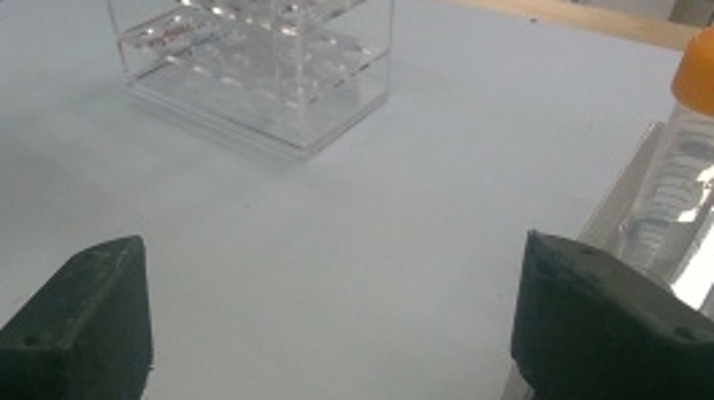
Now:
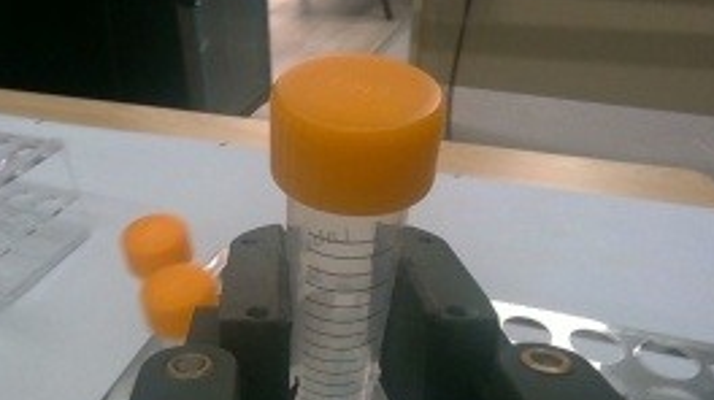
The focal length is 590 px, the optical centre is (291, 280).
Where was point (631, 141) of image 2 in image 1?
out of view
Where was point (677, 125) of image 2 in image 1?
out of view
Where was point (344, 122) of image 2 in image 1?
moved
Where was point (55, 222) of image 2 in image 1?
[345, 81]
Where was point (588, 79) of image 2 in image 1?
out of view
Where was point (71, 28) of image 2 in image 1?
out of view
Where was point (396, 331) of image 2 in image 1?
on the gripper
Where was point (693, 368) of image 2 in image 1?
out of view
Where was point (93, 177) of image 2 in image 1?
[380, 38]
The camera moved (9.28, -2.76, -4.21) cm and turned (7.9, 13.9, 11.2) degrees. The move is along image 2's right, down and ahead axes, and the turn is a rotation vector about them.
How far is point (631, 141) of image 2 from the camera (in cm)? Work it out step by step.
In image 1: out of view, so can't triangulate
Depth ≈ 199.2 cm
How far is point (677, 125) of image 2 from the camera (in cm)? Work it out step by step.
In image 1: out of view, so can't triangulate
Depth ≈ 207.8 cm
